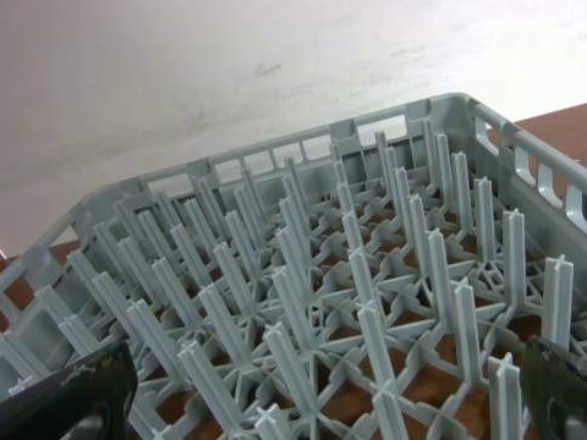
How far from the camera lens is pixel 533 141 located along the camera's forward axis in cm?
30.2

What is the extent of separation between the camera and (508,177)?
1.159ft

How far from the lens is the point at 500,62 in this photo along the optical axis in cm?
54.1

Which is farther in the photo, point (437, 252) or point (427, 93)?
point (427, 93)

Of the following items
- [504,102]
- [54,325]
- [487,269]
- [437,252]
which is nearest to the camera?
[437,252]

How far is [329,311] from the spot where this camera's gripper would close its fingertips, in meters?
0.240

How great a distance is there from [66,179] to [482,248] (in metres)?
0.613

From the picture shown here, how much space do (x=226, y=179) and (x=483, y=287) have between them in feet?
1.147

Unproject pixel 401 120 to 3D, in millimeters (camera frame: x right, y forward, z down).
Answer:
(154, 552, -142)

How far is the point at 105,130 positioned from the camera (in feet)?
2.007

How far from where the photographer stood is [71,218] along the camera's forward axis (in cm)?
48.1

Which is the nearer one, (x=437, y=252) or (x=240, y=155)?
(x=437, y=252)

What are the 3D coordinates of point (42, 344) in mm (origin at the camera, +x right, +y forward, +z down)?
(-221, 370, 110)

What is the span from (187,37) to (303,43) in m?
0.156

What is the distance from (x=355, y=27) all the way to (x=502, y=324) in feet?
1.414

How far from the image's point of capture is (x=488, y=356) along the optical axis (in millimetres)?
255

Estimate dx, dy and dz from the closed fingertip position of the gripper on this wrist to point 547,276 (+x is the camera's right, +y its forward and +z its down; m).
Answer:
(0.130, 0.108, -0.003)

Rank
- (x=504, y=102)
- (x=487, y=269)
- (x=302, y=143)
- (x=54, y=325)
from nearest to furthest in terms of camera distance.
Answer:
(x=487, y=269) → (x=54, y=325) → (x=302, y=143) → (x=504, y=102)

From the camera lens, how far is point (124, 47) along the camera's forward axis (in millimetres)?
559

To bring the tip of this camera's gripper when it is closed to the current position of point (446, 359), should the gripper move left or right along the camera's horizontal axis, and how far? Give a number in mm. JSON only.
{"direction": "right", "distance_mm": 97}

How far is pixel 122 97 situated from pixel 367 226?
1.328ft

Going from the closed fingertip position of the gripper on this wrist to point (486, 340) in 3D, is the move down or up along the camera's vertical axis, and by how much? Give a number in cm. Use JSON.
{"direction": "down", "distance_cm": 4.9}

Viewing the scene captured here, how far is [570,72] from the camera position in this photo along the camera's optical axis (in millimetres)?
542

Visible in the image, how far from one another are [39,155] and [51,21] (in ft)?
0.642

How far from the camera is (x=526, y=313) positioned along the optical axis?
273mm

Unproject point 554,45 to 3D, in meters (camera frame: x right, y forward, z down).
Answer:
(0.371, 0.527, -0.248)

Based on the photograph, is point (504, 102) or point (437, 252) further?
point (504, 102)
